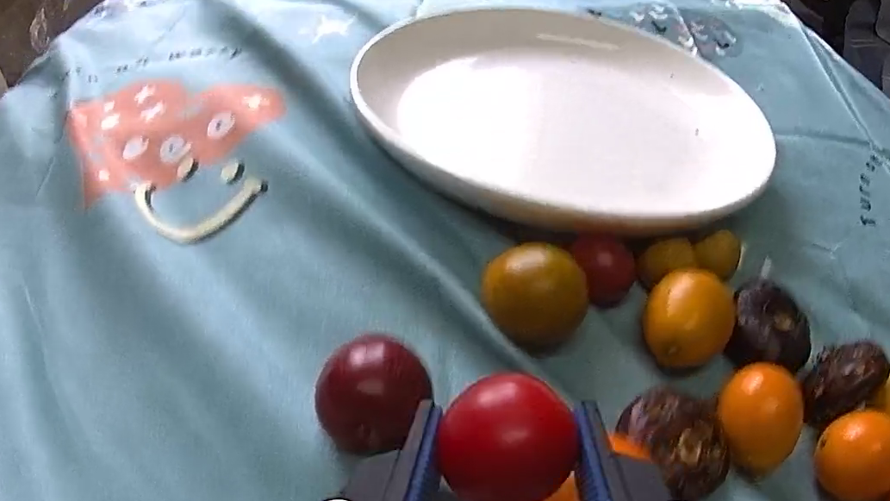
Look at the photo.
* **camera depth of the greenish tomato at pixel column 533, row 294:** 19.4 cm
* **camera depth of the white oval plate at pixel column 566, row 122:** 31.5 cm
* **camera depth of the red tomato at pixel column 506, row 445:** 10.0 cm
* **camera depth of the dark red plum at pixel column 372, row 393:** 15.6 cm
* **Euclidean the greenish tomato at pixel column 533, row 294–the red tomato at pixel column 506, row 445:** 9.8 cm
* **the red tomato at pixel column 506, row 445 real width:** 3.0 cm
